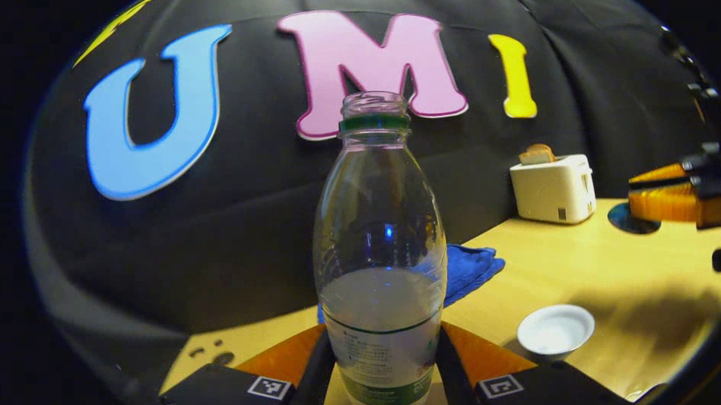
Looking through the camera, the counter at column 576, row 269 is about 273 millimeters away.
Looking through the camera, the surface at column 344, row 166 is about 97 millimeters away.
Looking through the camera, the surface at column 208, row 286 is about 355 millimeters away.
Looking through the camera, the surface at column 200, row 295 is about 352 millimeters away.
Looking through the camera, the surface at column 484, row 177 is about 528 millimeters away.
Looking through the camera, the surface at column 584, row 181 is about 396 millimeters away.
